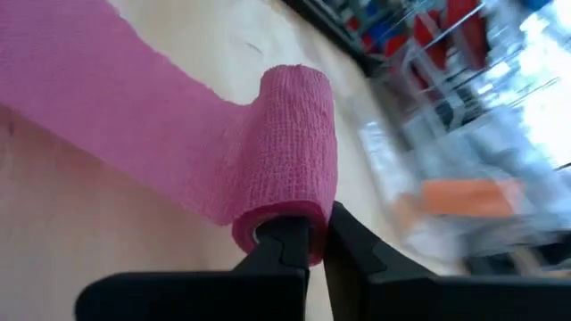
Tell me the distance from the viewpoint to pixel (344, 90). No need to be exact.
42 centimeters
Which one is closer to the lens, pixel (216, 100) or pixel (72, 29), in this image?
pixel (72, 29)
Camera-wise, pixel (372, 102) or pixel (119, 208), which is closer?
pixel (119, 208)
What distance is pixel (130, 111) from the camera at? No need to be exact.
13 centimeters
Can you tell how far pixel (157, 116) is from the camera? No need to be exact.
14 centimeters
